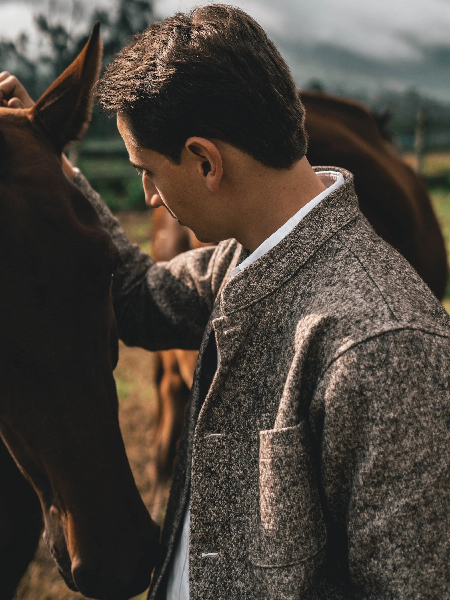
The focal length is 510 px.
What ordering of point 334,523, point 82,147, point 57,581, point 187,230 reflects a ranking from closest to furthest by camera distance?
point 334,523, point 57,581, point 187,230, point 82,147

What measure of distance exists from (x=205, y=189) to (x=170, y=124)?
15 cm

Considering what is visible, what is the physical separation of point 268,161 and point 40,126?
749mm

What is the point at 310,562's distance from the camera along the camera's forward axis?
0.98 meters

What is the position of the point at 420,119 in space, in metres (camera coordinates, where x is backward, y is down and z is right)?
(-13.15, -4.60, 5.00)

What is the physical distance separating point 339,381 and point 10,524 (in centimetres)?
114

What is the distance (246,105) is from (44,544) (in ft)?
8.69

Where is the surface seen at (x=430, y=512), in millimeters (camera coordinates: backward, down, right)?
(-860, 355, 344)

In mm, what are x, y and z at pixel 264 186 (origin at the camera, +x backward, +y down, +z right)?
(-1110, -245, 84)

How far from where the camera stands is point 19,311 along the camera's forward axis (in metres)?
1.16

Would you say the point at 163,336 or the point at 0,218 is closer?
the point at 0,218

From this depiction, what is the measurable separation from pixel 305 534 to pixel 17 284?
2.65 ft

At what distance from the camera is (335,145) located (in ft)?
8.51

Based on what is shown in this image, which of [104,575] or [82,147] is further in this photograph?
[82,147]

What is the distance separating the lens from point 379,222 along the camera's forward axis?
2607 millimetres

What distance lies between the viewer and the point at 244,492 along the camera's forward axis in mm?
1102

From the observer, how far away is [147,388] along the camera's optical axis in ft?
14.5

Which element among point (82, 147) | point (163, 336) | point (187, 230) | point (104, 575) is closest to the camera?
point (104, 575)

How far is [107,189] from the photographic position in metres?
12.2

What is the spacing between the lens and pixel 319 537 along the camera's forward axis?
0.99 meters

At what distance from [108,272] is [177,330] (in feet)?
1.41

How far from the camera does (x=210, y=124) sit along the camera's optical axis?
105cm

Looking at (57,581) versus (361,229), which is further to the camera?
(57,581)
